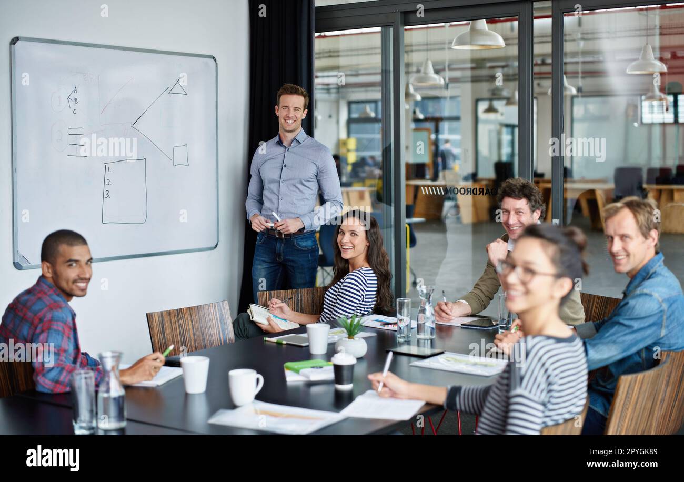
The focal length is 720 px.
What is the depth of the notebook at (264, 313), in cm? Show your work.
Edges: (248, 306), (299, 327)
Physical size ≈ 24.6 cm
Apparent size = √((299 − 248)² + (327 − 306)²) = 55 px
Depth = focal length × physical size / apparent size = 720 × 24.6 / 55 = 322.0 cm
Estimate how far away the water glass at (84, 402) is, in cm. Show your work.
Edges: (82, 369), (84, 434)
Physical size ≈ 16.1 cm
Apparent size = √((84 − 82)² + (434 − 369)²) = 65 px
Depth = focal length × physical size / apparent size = 720 × 16.1 / 65 = 178.3 cm
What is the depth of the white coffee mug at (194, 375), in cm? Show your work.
Edges: (194, 355), (194, 394)
Physical size ≈ 11.1 cm
Apparent size = 394 − 355 = 39 px
Depth = focal length × physical size / apparent size = 720 × 11.1 / 39 = 204.9 cm
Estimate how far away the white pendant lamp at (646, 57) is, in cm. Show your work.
Edges: (626, 69), (667, 69)
Physical size ≈ 27.5 cm
Apparent size = 667 − 626 = 41 px
Depth = focal length × physical size / apparent size = 720 × 27.5 / 41 = 482.9 cm
